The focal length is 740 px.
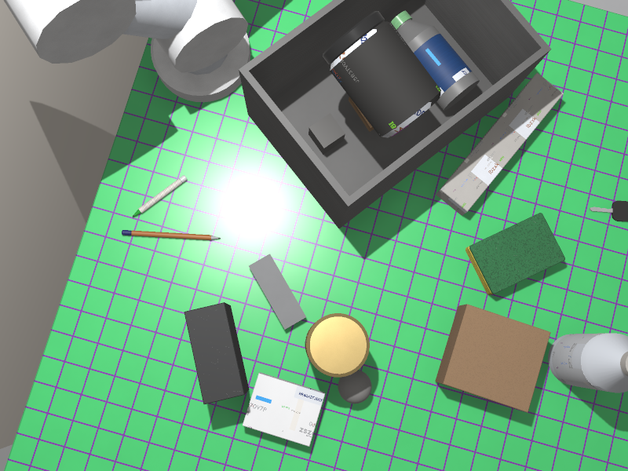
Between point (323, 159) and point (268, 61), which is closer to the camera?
point (268, 61)

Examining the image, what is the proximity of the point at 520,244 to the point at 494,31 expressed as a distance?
273 mm

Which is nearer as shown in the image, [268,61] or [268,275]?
[268,61]

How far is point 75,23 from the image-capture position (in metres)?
0.649

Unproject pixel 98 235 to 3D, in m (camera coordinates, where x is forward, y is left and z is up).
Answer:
(0.975, 0.286, -0.001)

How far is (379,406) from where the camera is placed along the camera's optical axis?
0.953 m

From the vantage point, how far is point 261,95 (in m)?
0.831

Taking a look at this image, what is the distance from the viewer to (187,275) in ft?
3.184

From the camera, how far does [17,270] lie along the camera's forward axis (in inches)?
45.84

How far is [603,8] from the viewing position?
1908 millimetres

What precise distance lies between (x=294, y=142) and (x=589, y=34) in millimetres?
486

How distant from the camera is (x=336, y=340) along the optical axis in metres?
0.855

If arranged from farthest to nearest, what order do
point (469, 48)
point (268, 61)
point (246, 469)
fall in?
point (469, 48) → point (246, 469) → point (268, 61)

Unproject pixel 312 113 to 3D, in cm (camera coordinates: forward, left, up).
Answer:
(100.3, 0.2, 16.6)

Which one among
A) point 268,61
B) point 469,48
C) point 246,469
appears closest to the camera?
point 268,61

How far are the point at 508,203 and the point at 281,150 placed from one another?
31.5 centimetres

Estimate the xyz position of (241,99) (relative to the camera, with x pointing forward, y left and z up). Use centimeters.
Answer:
(100.6, 9.9, 18.6)

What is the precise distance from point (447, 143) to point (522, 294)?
0.739 ft

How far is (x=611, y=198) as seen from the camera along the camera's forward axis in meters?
1.000

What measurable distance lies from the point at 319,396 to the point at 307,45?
43.5 cm

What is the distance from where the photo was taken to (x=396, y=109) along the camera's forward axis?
0.806 m

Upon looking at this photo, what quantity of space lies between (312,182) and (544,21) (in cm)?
41.7
